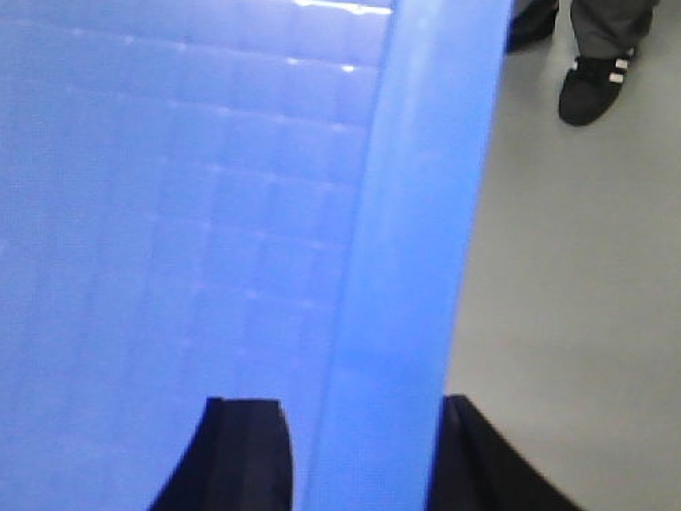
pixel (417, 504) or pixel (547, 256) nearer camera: pixel (417, 504)
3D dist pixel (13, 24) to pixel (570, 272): 108.4 centimeters
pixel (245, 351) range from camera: 24.7 centimeters
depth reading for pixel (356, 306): 10.1 centimeters
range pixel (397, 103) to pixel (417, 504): 6.1 centimeters
